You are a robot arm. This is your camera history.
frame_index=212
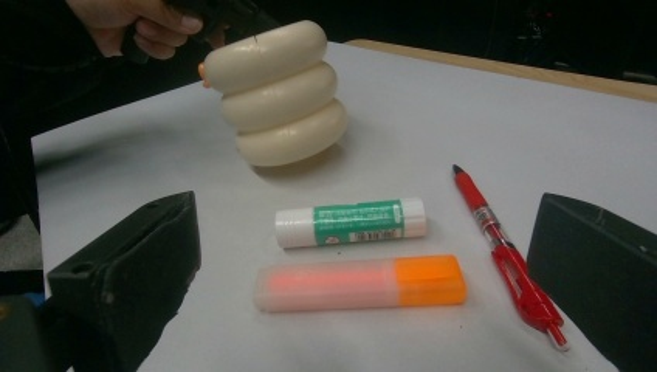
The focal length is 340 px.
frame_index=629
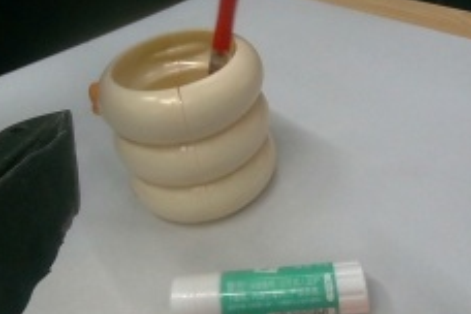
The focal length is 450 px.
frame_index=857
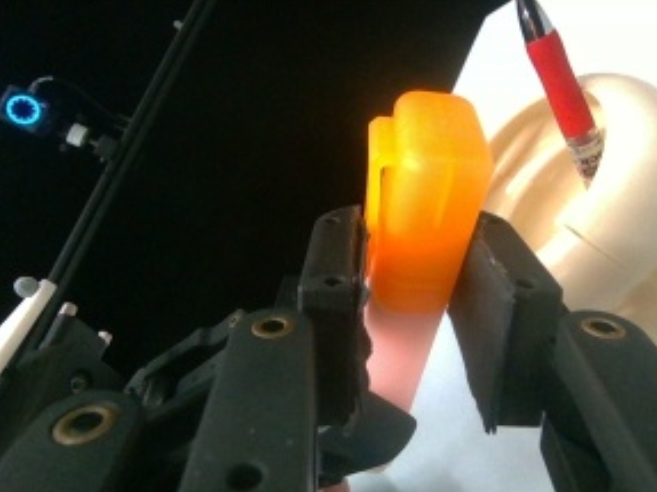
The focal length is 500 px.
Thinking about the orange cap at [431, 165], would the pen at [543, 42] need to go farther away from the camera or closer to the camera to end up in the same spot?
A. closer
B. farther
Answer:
A. closer
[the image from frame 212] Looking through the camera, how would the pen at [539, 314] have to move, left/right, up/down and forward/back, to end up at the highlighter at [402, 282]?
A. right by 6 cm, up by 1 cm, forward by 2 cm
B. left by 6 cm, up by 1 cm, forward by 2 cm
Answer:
B. left by 6 cm, up by 1 cm, forward by 2 cm
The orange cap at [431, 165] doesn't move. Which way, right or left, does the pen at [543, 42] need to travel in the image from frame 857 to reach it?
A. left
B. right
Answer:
A. left
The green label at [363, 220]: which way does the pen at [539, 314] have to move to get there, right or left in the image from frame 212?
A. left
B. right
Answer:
A. left
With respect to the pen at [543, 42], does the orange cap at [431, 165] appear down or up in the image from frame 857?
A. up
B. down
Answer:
B. down
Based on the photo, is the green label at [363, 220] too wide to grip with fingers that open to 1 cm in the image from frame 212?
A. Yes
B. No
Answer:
A. Yes
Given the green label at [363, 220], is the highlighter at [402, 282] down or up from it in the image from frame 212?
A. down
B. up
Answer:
A. down
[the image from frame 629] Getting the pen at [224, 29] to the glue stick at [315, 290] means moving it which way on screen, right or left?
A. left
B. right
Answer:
B. right
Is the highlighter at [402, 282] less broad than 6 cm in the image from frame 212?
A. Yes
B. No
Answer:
A. Yes
